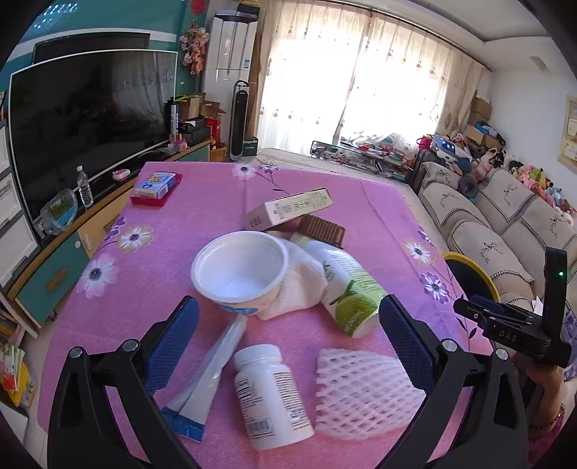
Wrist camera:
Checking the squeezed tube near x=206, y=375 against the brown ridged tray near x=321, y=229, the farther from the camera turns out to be the brown ridged tray.
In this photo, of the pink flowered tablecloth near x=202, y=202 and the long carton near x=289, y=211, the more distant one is the pink flowered tablecloth.
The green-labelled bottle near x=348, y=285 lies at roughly 20.0 cm from the camera.
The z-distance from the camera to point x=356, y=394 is 14.5 cm.
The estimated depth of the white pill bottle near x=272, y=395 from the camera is 12.2 cm.
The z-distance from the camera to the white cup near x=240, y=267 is 23.6 cm.
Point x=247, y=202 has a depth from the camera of 38.8 cm.
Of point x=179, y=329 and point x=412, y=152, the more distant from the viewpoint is point x=412, y=152.
